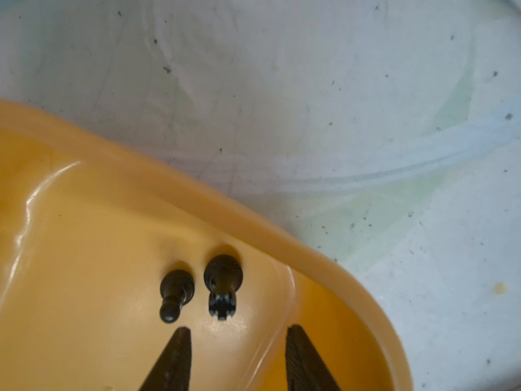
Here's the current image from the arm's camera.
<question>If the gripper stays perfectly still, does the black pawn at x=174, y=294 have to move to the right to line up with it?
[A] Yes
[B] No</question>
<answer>A</answer>
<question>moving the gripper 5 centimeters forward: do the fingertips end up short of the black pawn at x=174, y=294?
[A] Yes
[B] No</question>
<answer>B</answer>
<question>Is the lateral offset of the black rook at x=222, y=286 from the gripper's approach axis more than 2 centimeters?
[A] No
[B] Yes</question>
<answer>A</answer>
